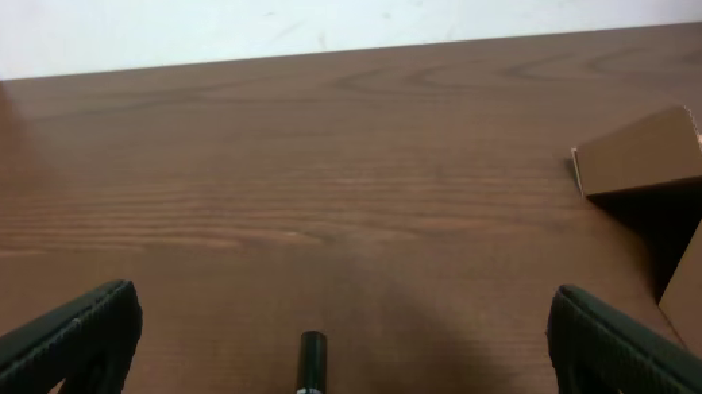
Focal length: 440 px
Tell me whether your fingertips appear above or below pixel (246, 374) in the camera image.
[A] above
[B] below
A
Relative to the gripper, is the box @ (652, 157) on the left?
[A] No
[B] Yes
A
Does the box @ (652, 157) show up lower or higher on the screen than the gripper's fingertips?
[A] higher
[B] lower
A
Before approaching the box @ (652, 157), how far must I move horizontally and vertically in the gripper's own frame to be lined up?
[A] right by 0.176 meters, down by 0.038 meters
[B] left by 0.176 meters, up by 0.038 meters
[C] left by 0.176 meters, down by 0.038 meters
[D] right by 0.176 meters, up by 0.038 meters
A
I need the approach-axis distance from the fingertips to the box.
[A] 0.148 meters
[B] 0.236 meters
A
